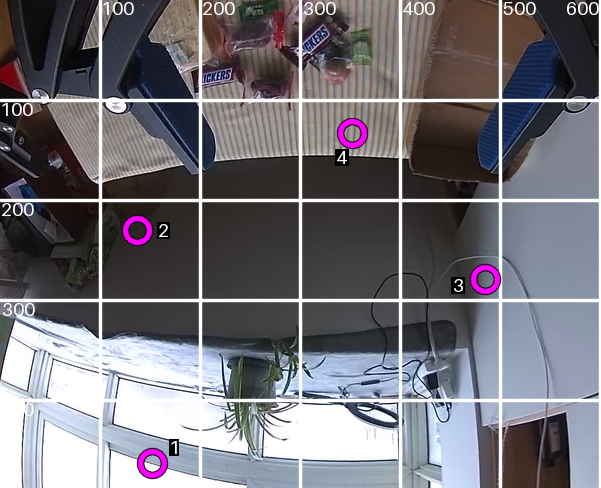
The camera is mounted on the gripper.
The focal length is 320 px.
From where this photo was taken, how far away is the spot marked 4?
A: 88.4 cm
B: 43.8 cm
B
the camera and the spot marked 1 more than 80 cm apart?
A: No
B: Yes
B
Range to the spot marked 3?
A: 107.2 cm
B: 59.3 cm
B
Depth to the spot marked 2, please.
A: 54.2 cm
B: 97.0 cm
B
